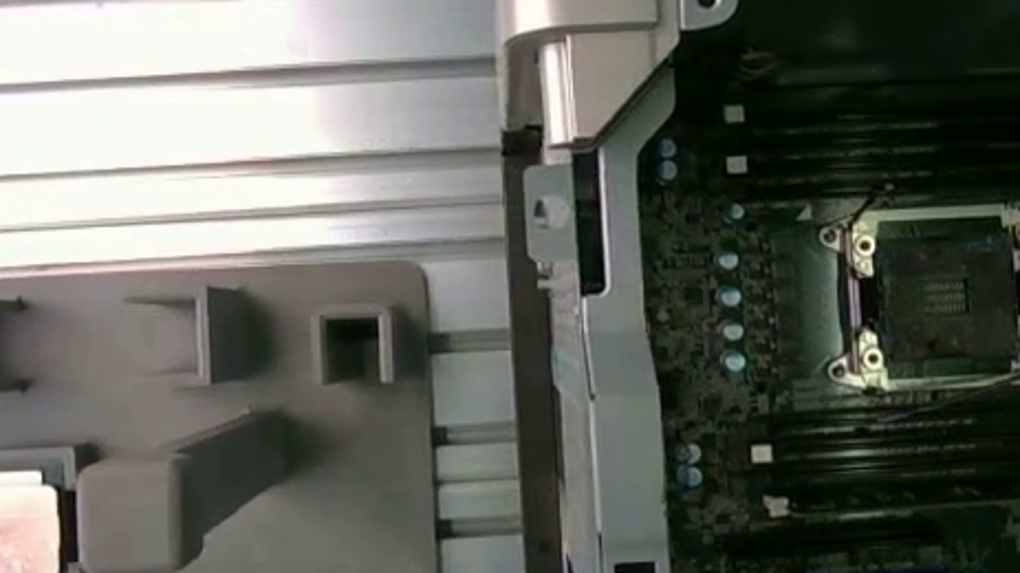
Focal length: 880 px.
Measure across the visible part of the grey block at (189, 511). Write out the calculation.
Physical size ≈ 3.1 cm
Edge pixels: (168, 448), (201, 548)
Size in the image = √((201 - 168)² + (548 - 448)²) = 105 px
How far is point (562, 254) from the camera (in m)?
0.23
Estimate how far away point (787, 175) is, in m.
0.36
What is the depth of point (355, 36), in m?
0.38
